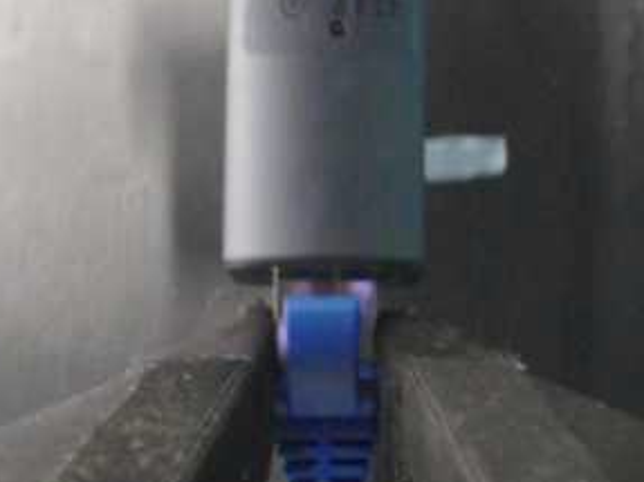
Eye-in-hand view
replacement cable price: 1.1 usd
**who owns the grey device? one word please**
unknown

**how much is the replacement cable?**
the replacement cable costs 1.1 usd.

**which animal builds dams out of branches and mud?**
the beaver

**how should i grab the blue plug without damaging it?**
hold it gently by the sides of its body and keep it straight rather than tugging on the cord.

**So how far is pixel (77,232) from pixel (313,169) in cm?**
9.4 centimetres

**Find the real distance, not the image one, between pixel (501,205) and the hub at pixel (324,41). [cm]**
6.0 centimetres

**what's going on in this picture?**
a gripper is holding a blue cable plug right up against the end of a grey, box-like device on a dull grey surface.

